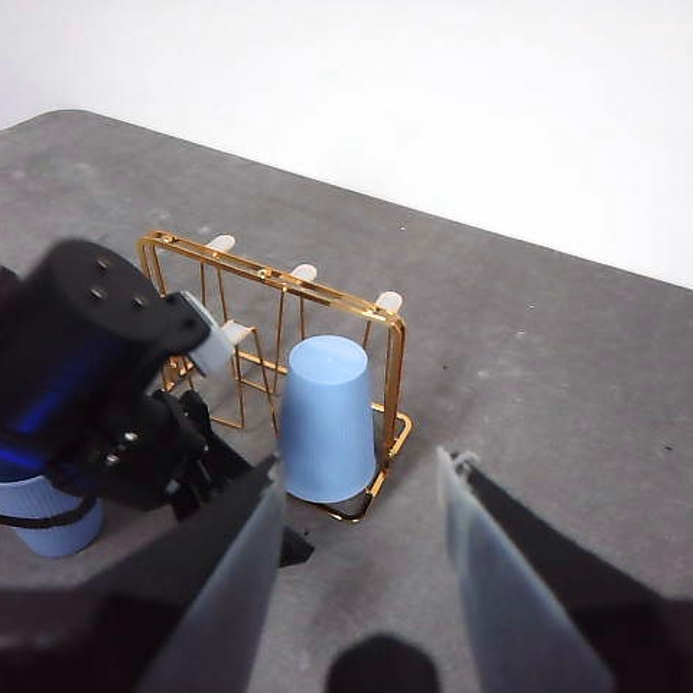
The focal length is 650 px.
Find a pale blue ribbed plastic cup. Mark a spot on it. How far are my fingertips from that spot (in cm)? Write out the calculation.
Where the fingertips would meet: pixel (373, 470), depth ≈ 13.4 cm
Pale blue ribbed plastic cup: pixel (325, 417), depth ≈ 44.7 cm
Forward = object depth - fingertip depth = 44.7 - 13.4 = 31.3 cm
Right of the fingertips ≈ -3.3 cm
Down from the fingertips ≈ 2.5 cm
Straight-line distance = √(forward² + right² + down²) = √(31.3² + (-3.3)² + 2.5²) = 31.6 cm
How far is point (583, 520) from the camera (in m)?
0.543
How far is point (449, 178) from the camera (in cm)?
85.5
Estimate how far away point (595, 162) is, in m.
0.764
